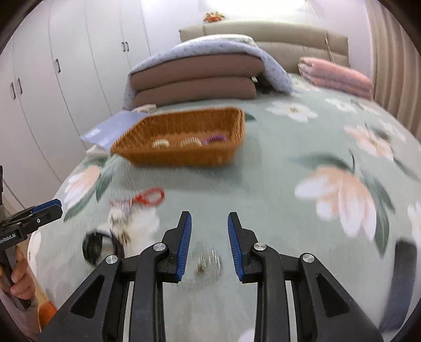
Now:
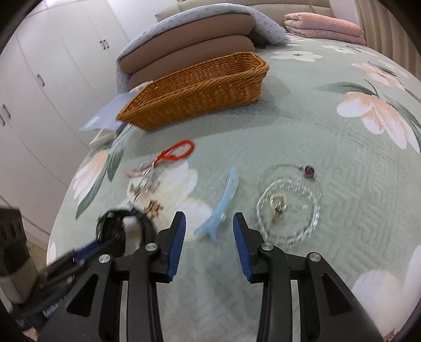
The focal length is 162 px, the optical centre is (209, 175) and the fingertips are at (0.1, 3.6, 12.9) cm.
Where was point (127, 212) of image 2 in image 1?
[107, 235]
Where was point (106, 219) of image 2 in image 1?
[92, 236]
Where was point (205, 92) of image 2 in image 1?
[184, 154]
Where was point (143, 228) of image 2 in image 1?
[116, 251]
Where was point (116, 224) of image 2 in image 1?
[97, 240]
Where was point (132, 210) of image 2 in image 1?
[111, 234]
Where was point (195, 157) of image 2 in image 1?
[161, 208]
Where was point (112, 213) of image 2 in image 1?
[96, 233]
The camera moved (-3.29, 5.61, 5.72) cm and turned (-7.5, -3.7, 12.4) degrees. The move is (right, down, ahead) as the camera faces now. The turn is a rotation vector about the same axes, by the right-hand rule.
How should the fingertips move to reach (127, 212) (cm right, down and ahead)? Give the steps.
Same point in image 1: (107, 235)
Lens distortion: too large to triangulate
Estimated depth ~ 14.9 cm
Right of the camera ~ -8.4 cm
Down from the camera ~ 3.8 cm
Offset = (right, down, depth) - fingertips = (-8.4, 3.8, 14.9) - (0.1, 3.6, 12.9) = (-8.5, 0.2, 2.0) cm
Is that point where the fingertips would close? no
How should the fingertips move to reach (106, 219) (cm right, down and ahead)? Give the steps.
Same point in image 1: (92, 236)
Lens distortion: too large to triangulate
Estimated depth ~ 13.8 cm
Right of the camera ~ -10.6 cm
Down from the camera ~ 4.5 cm
Offset = (right, down, depth) - fingertips = (-10.6, 4.5, 13.8) - (0.1, 3.6, 12.9) = (-10.7, 0.9, 0.9) cm
Is that point where the fingertips would close? no
